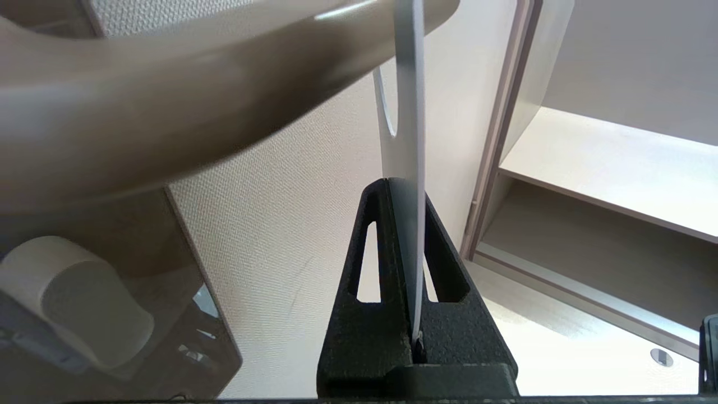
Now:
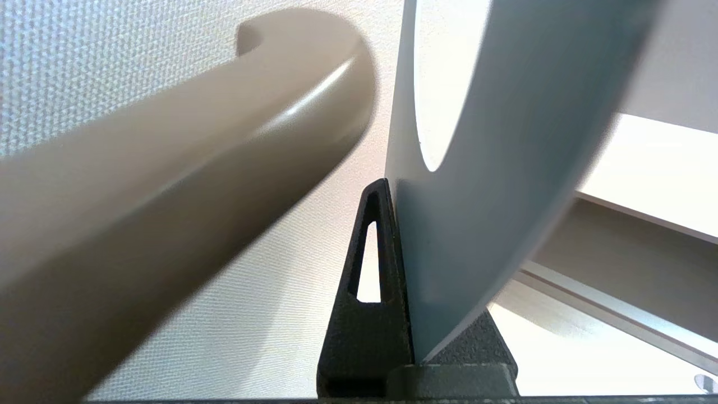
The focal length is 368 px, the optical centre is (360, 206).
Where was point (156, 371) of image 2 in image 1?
[228, 272]
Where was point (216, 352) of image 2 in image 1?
[269, 269]
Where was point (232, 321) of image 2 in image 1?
[283, 242]
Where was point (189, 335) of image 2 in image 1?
[254, 244]
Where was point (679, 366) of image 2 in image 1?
[634, 342]
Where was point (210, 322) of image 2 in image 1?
[269, 238]
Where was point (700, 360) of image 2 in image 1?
[655, 336]
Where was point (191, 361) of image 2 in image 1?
[252, 271]
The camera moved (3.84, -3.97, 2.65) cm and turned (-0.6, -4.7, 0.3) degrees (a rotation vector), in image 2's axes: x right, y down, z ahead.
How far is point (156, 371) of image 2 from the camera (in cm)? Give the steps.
Same point in image 1: (228, 272)
Lens distortion: small
With the camera's turn undone = (228, 272) rotated by (0.6, 4.7, -0.3) degrees = (262, 267)
Parallax in x = 262 − 156 = 106 px
Pixels from centre = 262 − 360 = -98 px
Depth = (focal length × move right − pixels from centre × move ahead) ÷ parallax = (368 × 3.84 − (-98) × 2.65) ÷ 106 = (1413.12 − (-259.7)) ÷ 106 = 1672.82 ÷ 106 = 15.8 cm
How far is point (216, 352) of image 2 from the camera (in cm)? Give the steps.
Same point in image 1: (269, 269)
Lens distortion: small
With the camera's turn undone = (269, 269) rotated by (0.6, 4.7, -0.3) degrees = (301, 264)
Parallax in y = 264 − 352 = -88 px
Pixels from centre = 264 − 206 = 58 px
Depth = (focal length × move down − pixels from centre × move ahead) ÷ parallax = (368 × (-3.97) − 58 × 2.65) ÷ (-88) = (-1460.96 − 153.7) ÷ (-88) = -1614.66 ÷ (-88) = 18.3 cm
